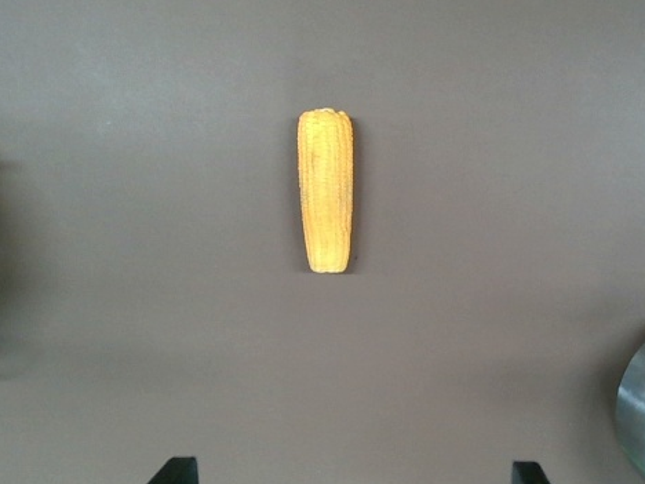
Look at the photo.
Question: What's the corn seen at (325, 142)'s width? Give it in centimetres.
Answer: Roughly 4.8 cm.

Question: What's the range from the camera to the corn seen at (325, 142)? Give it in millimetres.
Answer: Roughly 487 mm.

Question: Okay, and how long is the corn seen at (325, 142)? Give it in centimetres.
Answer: Roughly 15.2 cm.

